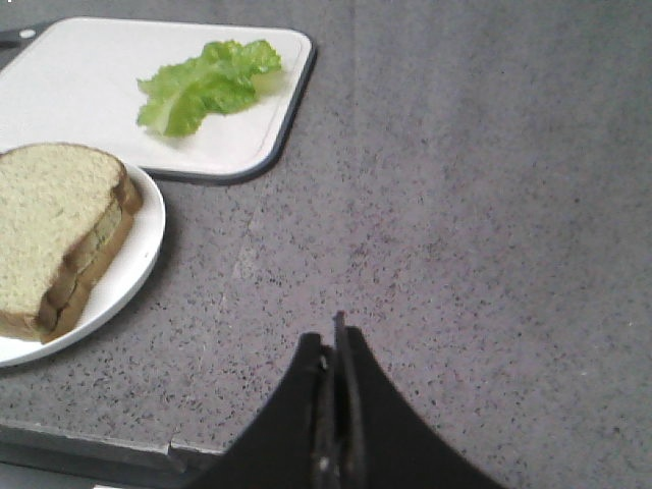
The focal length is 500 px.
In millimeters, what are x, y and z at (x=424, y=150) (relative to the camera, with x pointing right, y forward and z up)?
(84, 415, 68)

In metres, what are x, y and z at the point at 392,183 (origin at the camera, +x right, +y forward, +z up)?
(0.054, 0.390, 0.038)

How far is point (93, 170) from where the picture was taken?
0.353 m

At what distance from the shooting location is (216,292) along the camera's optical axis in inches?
12.99

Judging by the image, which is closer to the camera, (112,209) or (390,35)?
(112,209)

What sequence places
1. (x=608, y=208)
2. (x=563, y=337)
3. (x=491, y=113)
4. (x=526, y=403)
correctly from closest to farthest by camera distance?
1. (x=526, y=403)
2. (x=563, y=337)
3. (x=608, y=208)
4. (x=491, y=113)

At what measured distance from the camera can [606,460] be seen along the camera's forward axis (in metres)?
0.255

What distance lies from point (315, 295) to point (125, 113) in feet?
0.851

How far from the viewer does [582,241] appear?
346mm

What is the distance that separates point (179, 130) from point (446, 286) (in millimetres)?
250

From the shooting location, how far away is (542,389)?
28.0cm

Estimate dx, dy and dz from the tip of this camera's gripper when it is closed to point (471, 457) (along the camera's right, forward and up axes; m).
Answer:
(0.073, 0.142, -0.083)

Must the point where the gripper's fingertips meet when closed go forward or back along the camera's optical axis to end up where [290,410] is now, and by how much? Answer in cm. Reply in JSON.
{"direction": "back", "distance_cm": 3.6}

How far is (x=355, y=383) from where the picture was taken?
0.287 feet

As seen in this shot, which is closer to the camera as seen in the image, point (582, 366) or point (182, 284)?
point (582, 366)

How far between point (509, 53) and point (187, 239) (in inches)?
14.67

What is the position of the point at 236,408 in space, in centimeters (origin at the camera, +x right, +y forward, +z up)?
(-4.8, 27.9, -9.7)

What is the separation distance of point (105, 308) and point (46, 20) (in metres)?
0.445

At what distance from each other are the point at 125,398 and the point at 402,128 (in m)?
0.298

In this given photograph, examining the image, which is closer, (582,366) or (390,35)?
(582,366)

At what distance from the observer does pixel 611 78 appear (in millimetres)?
474

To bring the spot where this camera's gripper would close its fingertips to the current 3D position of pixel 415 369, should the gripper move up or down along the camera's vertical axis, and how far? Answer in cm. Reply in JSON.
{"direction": "down", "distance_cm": 4.7}

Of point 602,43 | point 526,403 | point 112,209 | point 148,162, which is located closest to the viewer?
point 526,403

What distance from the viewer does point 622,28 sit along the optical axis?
1.762ft

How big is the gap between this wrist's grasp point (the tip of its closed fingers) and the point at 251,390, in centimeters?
18.4

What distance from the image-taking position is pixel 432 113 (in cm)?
44.8

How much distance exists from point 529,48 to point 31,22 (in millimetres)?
555
